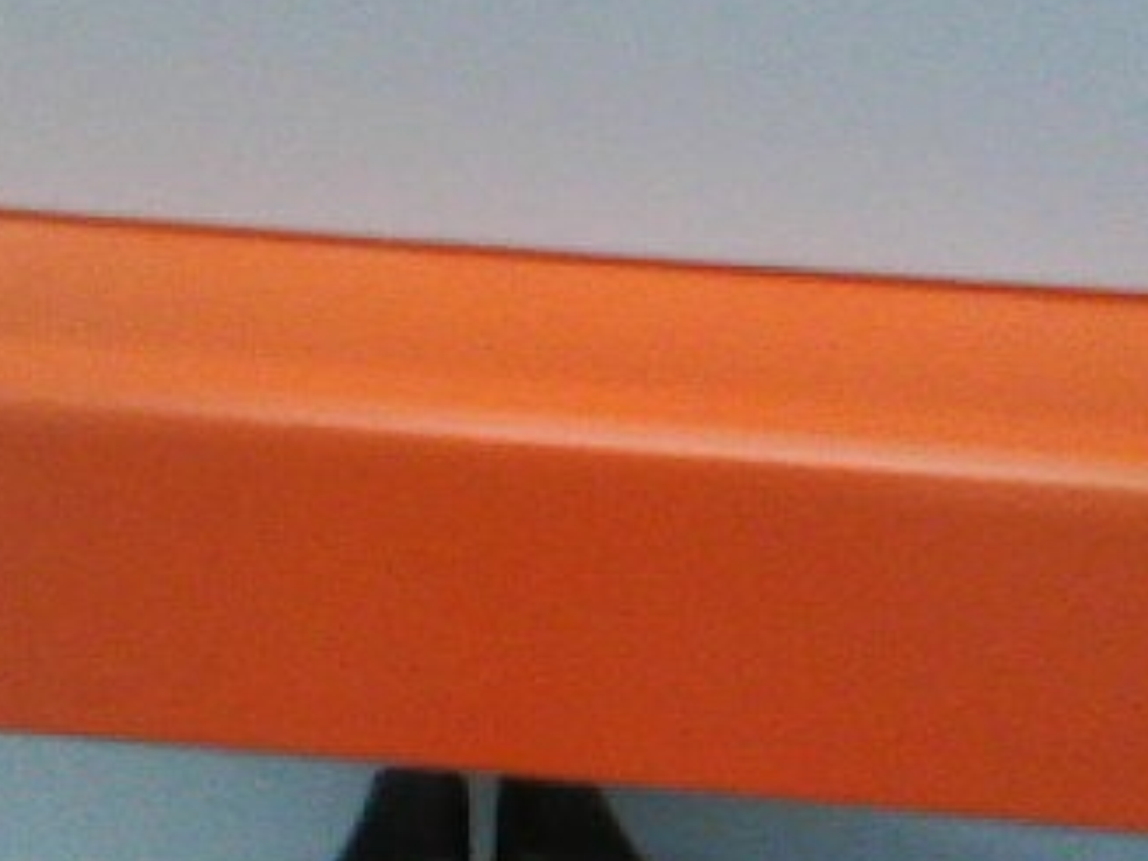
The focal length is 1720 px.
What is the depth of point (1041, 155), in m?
0.098
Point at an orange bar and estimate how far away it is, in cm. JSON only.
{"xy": [1051, 554], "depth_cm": 8.7}
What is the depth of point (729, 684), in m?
0.092
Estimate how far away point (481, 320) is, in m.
0.097
